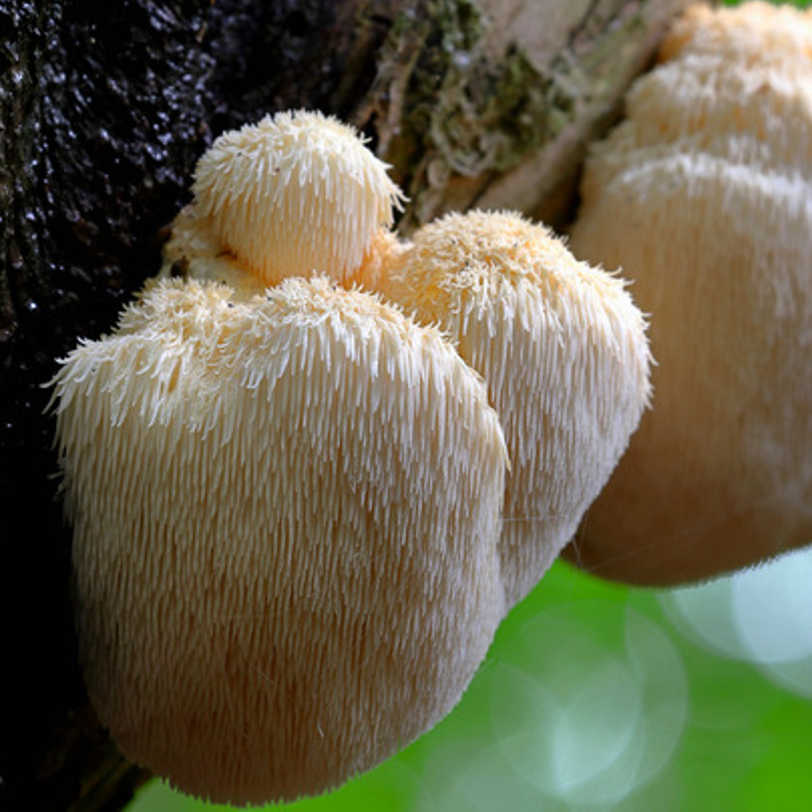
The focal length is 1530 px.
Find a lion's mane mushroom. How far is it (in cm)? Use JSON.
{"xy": [324, 463], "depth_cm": 30.2}
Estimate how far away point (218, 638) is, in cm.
31.7
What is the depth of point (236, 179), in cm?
33.2
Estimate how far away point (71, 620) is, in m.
0.334
